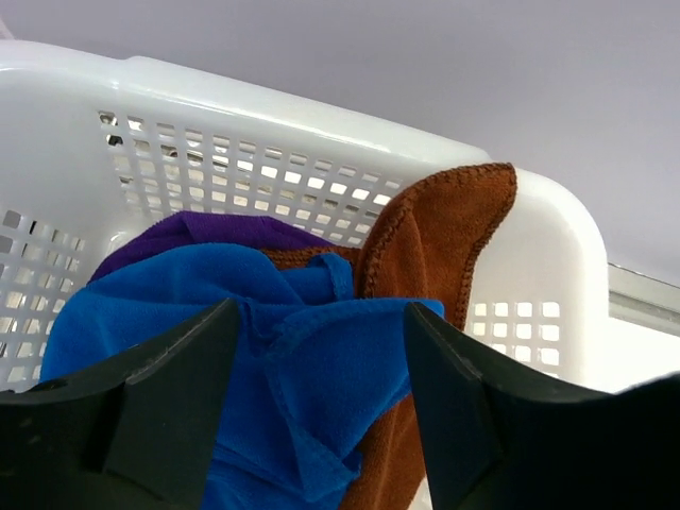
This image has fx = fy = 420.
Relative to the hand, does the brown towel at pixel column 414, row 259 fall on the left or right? Right.
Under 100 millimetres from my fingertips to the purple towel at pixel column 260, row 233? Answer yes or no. Yes.
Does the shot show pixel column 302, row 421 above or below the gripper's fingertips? Below.
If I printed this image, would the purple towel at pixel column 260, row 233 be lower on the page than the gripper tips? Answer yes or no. No.
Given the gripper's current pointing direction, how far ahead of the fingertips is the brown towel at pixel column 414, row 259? Roughly 42 millimetres.
